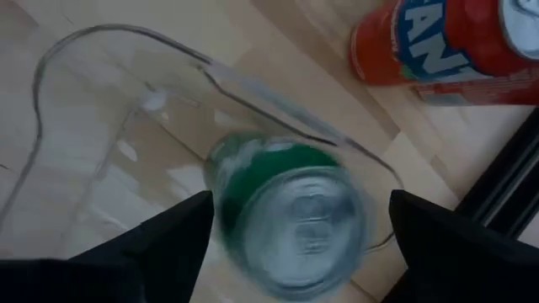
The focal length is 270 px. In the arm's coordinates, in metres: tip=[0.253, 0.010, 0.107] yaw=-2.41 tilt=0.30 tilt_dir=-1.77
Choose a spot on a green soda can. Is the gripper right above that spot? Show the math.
Green soda can: at (290, 207)
Spot straight below the gripper: (298, 199)
Gap right in the picture ≈ -0.006 m
Gap up in the picture ≈ 0.000 m
Picture right, in the arm's axes = (cos(yaw), sin(yaw)) = (cos(-2.41), sin(-2.41)) = (-0.744, -0.668)
Picture up, in the arm's axes = (-sin(yaw), cos(yaw)) = (0.668, -0.744)
Move = gap right × picture right + gap up × picture up = -0.006 × (-0.744, -0.668) + 0.000 × (0.668, -0.744) = (0.004, 0.004) m
Target = tip + move = (0.253, 0.010) + (0.004, 0.004) = (0.257, 0.014) m
Distance to move = √(0.004² + 0.004²) = 0.006 m
Lined up (within 0.02 m)? 0.006 < 0.02, so yes
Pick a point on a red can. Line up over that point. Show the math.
Red can: at (425, 41)
Spot straight below the gripper: (298, 199)
Gap right in the picture ≈ 0.087 m
Gap up in the picture ≈ 0.073 m
Picture right, in the arm's axes = (cos(yaw), sin(yaw)) = (cos(-2.41), sin(-2.41)) = (-0.744, -0.668)
Picture up, in the arm's axes = (-sin(yaw), cos(yaw)) = (0.668, -0.744)
Move = gap right × picture right + gap up × picture up = 0.087 × (-0.744, -0.668) + 0.073 × (0.668, -0.744) = (-0.016, -0.112) m
Target = tip + move = (0.253, 0.010) + (-0.016, -0.112) = (0.237, -0.102) m
Distance to move = √((-0.016)² + (-0.112)²) = 0.113 m
Lined up to begin with (within 0.02 m)? 0.113 ≥ 0.02, so no
